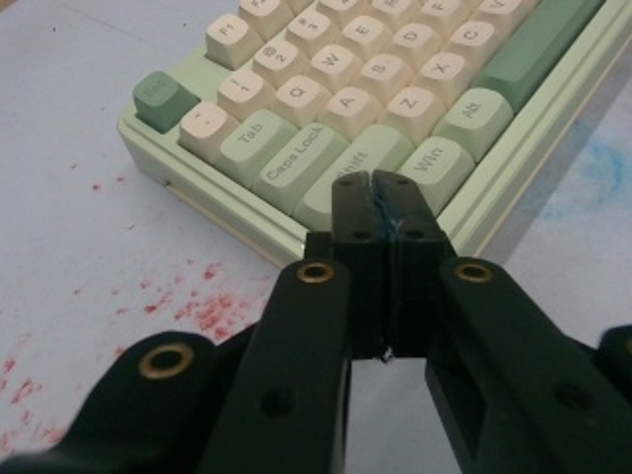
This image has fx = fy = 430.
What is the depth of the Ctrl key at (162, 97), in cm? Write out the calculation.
Actual size ~ 1.9 cm
Opposite edges: (141, 119), (178, 83)
Size in the image = sqrt((178 - 141)**2 + (119 - 83)**2) = 52 px
Depth = focal length * actual size / size in the image = 430 * 1.9 / 52 = 15.7 cm
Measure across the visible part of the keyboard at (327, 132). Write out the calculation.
Actual size ~ 16.3 cm
Opposite edges: (119, 132), (563, 132)
Size in the image = 563 - 119 = 444 px
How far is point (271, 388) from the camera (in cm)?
5.5
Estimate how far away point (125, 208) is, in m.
0.184
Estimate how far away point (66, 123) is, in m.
0.226
